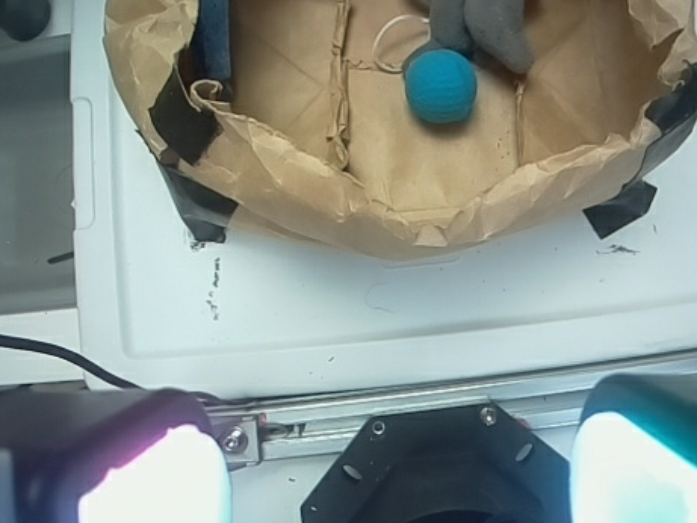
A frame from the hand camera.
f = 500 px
estimated depth of the fuzzy teal ball seen at column 442, row 83 = 10.6 inches
the white lid seen at column 418, row 292 depth from viewpoint = 11.7 inches
camera depth of point column 398, row 61 = 11.8 inches
